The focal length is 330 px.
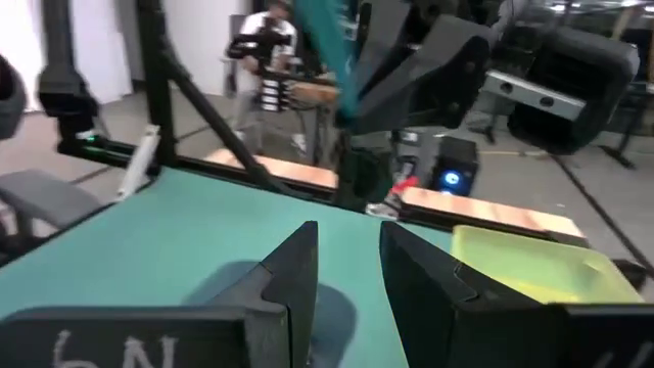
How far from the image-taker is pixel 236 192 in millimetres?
620

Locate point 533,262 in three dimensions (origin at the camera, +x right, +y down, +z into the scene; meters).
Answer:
(0.280, 0.109, 0.439)

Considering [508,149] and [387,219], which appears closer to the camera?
[387,219]

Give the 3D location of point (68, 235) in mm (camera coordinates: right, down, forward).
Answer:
(-363, 78, 466)

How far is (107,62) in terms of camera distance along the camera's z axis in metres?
3.310

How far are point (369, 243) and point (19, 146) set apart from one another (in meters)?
2.866

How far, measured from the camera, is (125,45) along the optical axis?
3445 mm

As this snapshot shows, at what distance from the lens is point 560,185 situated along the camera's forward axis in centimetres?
286.1

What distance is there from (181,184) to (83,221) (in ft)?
0.561

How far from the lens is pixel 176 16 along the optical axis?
131.24 inches

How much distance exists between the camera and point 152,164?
628mm

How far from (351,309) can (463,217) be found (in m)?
0.373

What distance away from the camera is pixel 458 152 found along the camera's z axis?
6.448 feet

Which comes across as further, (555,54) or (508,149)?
(508,149)

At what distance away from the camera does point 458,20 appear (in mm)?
162

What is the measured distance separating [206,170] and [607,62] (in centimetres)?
64.4

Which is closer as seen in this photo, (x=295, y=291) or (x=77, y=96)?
(x=295, y=291)
